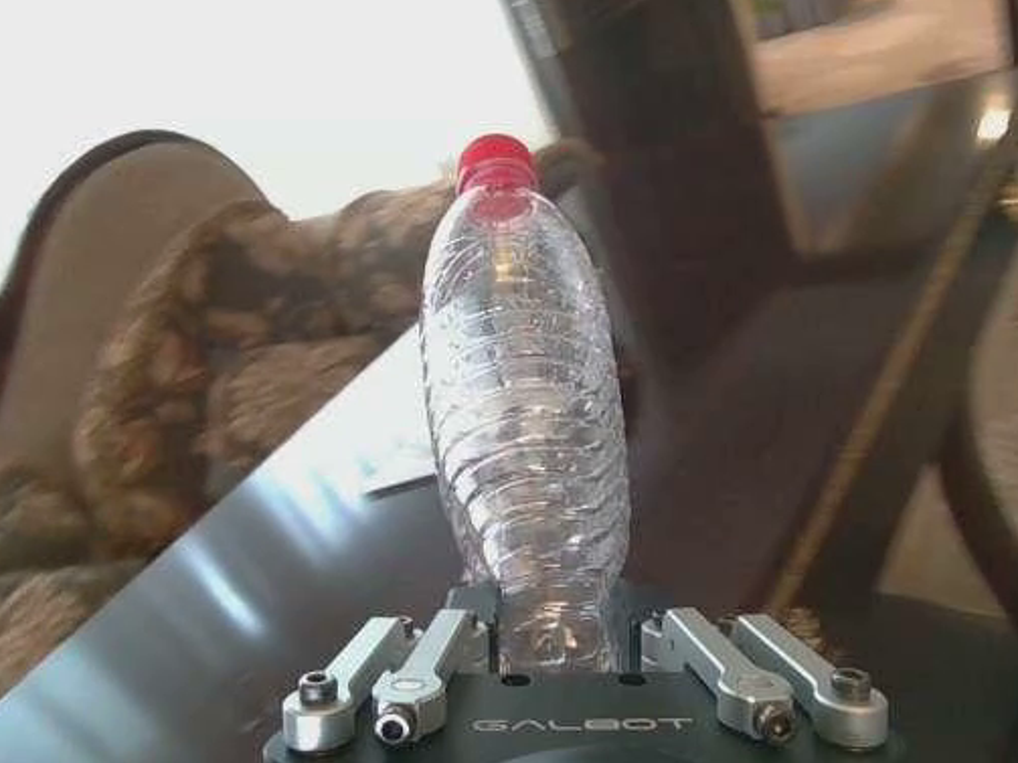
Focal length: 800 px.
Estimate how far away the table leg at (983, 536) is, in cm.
88.2
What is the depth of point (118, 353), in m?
1.557
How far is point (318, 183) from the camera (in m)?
2.224
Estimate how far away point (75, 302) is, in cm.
165.1
